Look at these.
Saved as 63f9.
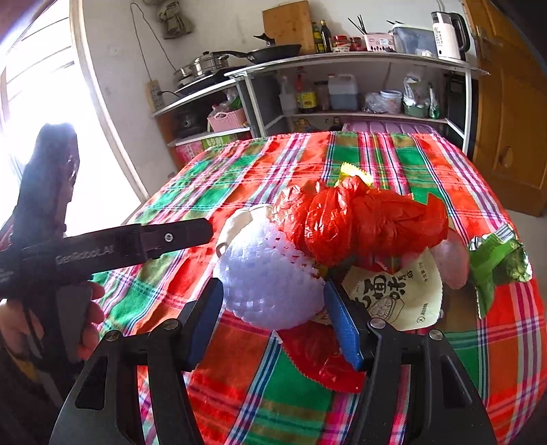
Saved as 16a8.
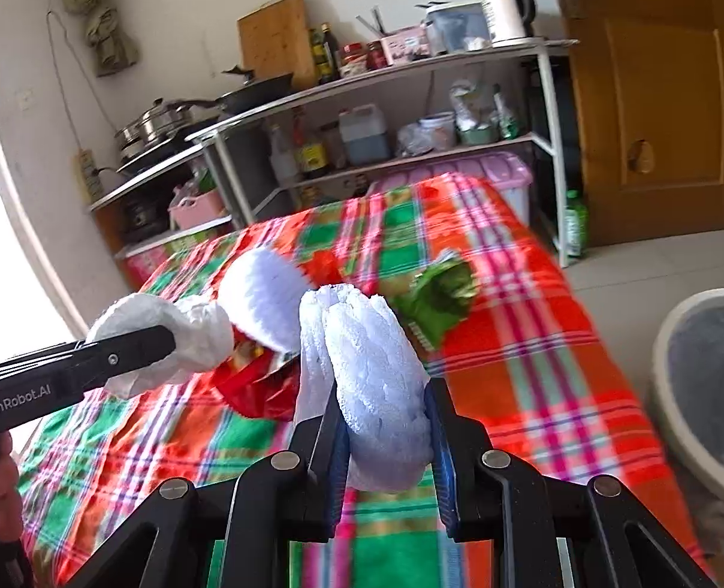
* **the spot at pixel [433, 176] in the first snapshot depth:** 22 centimetres
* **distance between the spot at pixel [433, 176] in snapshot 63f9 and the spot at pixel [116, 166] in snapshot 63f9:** 150 centimetres
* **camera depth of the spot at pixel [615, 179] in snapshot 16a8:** 99 centimetres
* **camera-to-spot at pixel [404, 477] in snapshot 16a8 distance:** 10 centimetres
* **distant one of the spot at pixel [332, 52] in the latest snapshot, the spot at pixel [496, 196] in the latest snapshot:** the spot at pixel [332, 52] in the latest snapshot
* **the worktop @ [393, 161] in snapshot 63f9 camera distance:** 27 centimetres
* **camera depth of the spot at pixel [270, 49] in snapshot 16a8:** 120 centimetres
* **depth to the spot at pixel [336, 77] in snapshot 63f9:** 89 centimetres
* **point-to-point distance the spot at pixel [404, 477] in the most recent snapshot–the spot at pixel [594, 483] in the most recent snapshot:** 5 centimetres
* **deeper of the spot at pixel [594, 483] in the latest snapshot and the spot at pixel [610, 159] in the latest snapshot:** the spot at pixel [610, 159] in the latest snapshot
